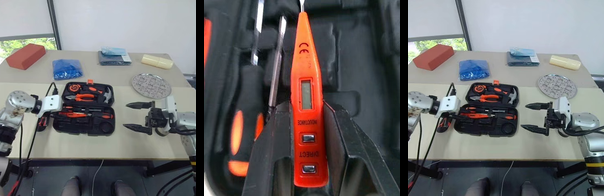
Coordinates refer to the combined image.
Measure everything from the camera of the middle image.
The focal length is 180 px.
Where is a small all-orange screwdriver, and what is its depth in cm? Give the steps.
Position in the image: (306, 101)
Edges: (291, 91), (322, 90)
Apparent size = sqrt((322 - 291)^2 + (91 - 90)^2) = 31 px
Physical size: about 1.6 cm
Depth = focal length * physical size / apparent size = 180 * 1.6 / 31 = 9.3 cm
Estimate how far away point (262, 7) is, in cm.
16.1
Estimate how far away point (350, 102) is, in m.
0.125
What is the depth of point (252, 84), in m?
0.137
